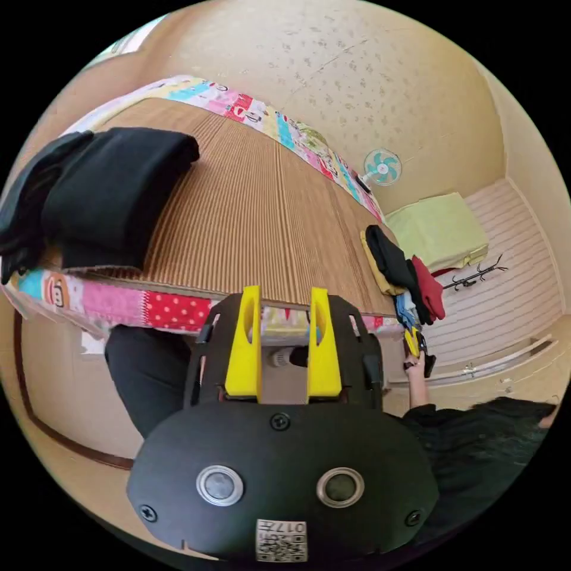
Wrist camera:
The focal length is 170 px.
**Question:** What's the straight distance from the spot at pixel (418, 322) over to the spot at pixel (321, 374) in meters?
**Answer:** It's about 0.896 m.

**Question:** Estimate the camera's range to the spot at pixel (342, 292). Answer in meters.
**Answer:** 0.450 m from the camera.

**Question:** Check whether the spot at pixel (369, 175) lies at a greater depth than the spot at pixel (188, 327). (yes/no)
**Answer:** Yes.

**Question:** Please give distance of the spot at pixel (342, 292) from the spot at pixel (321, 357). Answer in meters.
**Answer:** It's about 0.398 m.

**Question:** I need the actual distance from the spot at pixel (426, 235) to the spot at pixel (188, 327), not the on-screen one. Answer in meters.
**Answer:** Roughly 2.266 m.

